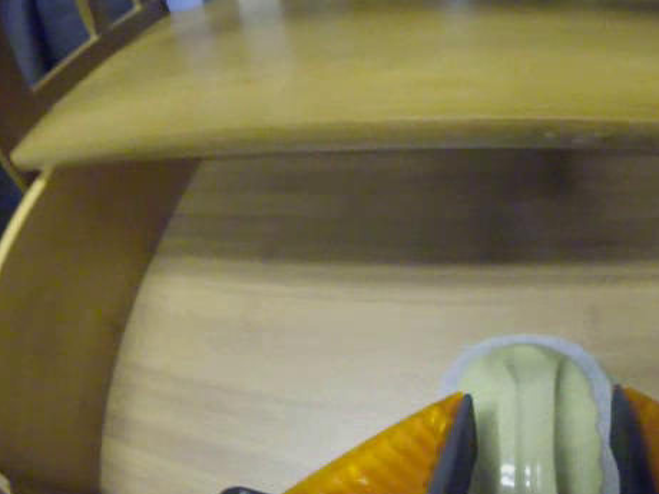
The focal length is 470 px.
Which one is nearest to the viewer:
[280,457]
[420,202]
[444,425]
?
[444,425]

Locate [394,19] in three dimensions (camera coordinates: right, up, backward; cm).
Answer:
(2.1, 12.1, -19.7)

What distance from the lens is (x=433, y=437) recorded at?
0.365 ft

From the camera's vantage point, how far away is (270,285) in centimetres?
28.3

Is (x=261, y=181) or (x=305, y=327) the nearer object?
(x=305, y=327)

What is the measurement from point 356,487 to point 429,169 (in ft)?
0.820

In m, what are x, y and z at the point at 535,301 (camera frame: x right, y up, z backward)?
(0.105, -0.034, -0.224)

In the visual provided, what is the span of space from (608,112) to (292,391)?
0.679ft

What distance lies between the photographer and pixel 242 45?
0.221m

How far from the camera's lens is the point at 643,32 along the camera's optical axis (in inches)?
5.76

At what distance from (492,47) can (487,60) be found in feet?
0.040

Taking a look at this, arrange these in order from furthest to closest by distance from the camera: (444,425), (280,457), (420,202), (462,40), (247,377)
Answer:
(420,202) > (247,377) > (280,457) > (462,40) > (444,425)

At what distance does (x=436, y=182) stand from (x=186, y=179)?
0.653 ft

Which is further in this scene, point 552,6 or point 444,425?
point 552,6

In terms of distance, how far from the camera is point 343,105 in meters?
0.156

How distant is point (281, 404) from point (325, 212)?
0.138 metres

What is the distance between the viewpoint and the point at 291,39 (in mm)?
209

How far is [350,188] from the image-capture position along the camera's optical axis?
0.311 m

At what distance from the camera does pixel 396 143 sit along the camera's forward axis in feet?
0.483

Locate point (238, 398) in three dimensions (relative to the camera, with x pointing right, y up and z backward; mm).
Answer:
(-57, -91, -244)

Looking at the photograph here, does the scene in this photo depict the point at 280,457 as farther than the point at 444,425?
Yes

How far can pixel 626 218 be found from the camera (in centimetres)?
23.5

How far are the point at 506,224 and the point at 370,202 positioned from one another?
0.288ft
